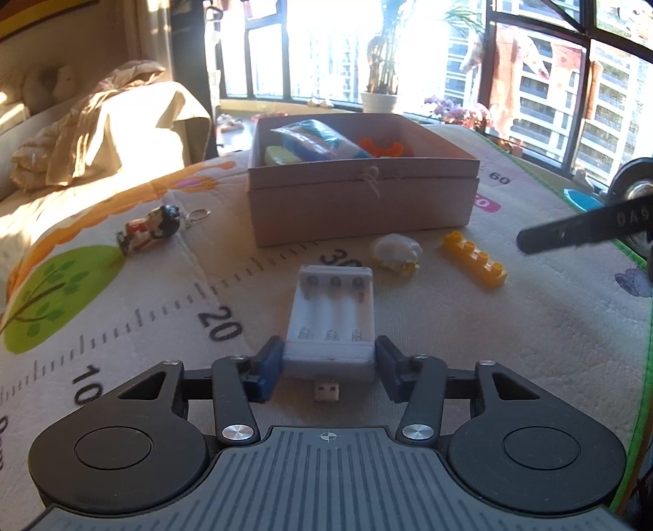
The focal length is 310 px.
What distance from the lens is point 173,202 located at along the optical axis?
0.313m

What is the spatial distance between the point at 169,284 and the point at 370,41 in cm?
212.2

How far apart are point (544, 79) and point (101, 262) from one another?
228.6cm

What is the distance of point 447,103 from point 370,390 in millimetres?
1850

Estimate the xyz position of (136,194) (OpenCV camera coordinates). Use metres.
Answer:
(-0.252, -0.099, 0.340)

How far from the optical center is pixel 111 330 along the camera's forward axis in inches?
6.79

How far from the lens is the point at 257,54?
2772 millimetres

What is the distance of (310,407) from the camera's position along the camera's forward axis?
0.463ft

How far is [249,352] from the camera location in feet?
0.552

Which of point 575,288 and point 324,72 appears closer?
point 575,288

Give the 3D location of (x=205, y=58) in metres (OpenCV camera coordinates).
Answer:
(-0.575, -0.999, 1.111)

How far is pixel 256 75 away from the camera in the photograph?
2968mm

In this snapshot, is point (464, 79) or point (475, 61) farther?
point (464, 79)

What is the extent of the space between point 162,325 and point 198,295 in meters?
0.035

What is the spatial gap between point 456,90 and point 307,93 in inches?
62.15

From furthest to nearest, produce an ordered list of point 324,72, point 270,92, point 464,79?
point 270,92 → point 324,72 → point 464,79

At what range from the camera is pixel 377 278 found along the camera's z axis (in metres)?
0.217

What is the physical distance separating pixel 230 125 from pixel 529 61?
269.2cm

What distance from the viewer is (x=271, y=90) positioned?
297.0 cm

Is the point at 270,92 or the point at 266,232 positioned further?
the point at 270,92

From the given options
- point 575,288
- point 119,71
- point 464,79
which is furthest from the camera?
point 464,79

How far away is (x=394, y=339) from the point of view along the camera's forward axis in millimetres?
175

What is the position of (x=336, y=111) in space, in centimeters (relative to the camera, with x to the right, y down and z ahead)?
(8.8, -136.7, 240.3)
